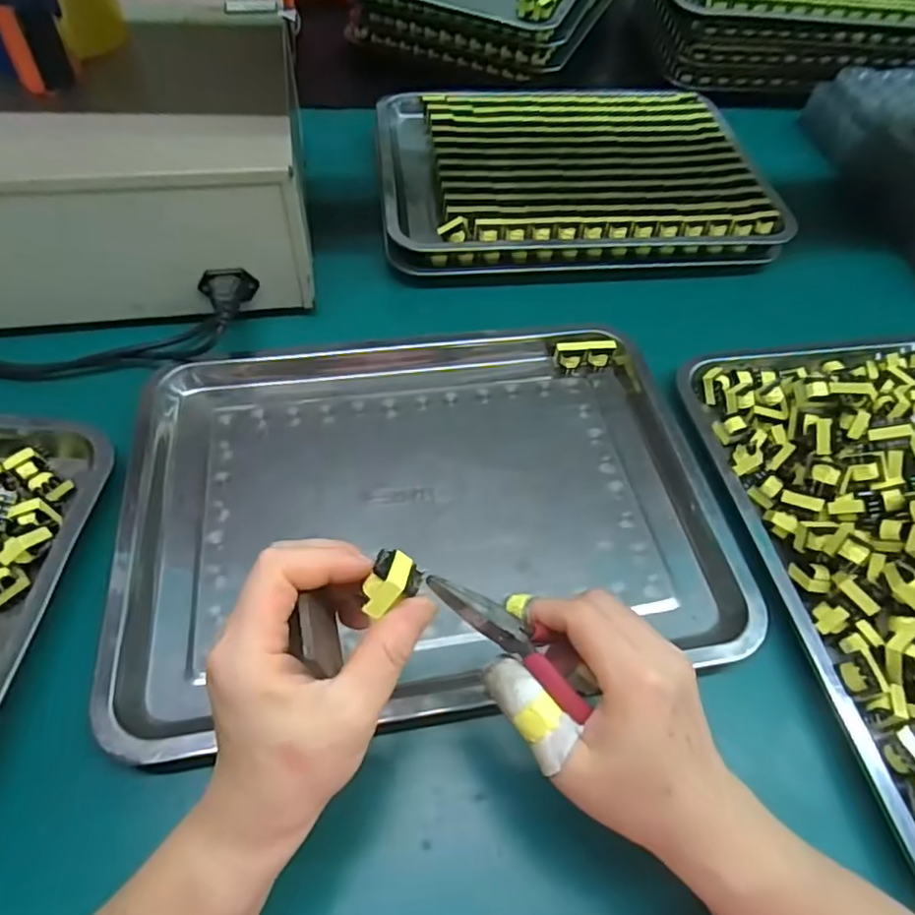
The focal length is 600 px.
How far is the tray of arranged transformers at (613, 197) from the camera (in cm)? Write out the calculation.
Opposite edges: (381, 218), (787, 205)
Physical size ≈ 43.4 cm
Apparent size = √((787 − 381)² + (218 − 205)²) = 406 px
Depth = focal length × physical size ÷ apparent size = 600 × 43.4 ÷ 406 = 64.1 cm
